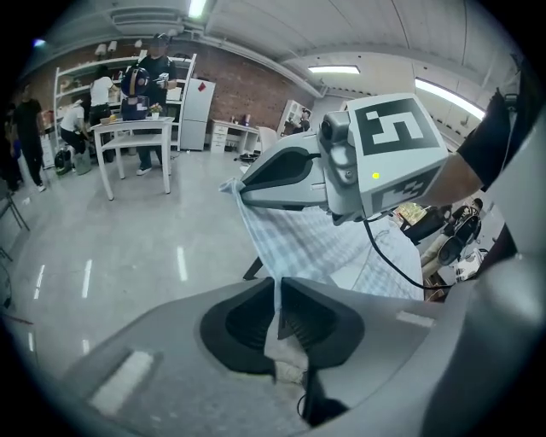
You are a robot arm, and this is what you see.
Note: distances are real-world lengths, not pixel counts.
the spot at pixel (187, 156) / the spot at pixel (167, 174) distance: 1387mm
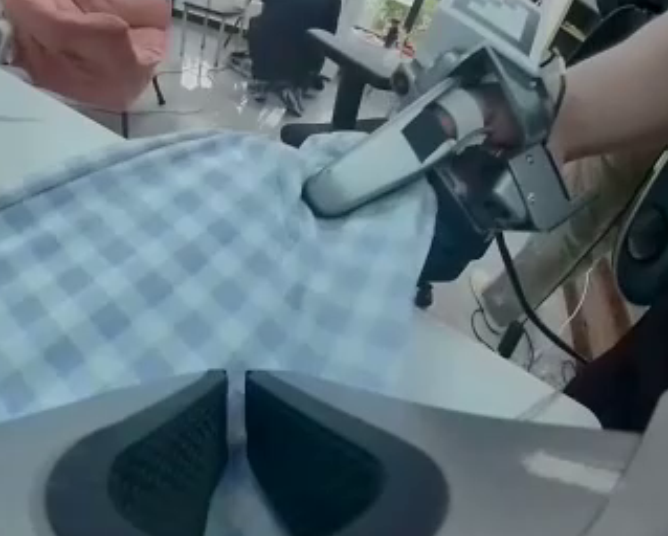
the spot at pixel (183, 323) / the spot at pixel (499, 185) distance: 176mm
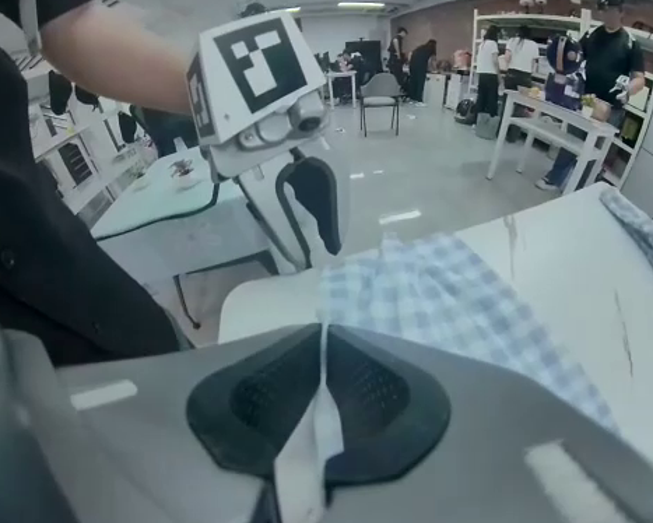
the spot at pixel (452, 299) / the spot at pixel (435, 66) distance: 5928mm
